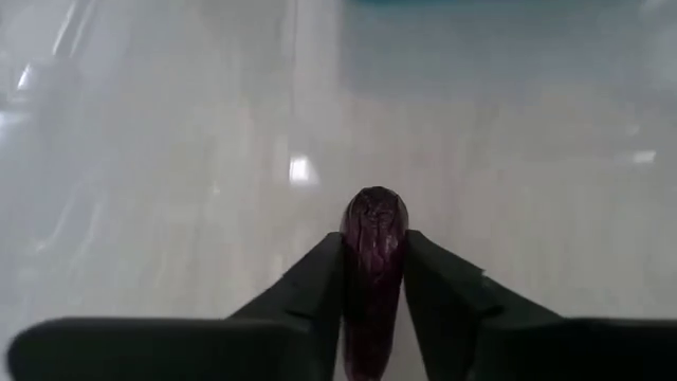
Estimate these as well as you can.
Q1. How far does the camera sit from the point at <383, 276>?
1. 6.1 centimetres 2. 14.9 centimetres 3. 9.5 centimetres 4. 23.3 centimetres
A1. 3

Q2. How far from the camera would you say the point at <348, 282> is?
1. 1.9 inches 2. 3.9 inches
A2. 2

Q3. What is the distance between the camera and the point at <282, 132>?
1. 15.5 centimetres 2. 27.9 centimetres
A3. 1

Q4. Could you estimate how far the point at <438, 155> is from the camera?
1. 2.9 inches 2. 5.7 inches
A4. 2

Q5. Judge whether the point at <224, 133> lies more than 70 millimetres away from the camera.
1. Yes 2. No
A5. 1

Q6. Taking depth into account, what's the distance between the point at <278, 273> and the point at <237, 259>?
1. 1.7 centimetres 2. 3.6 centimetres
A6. 1

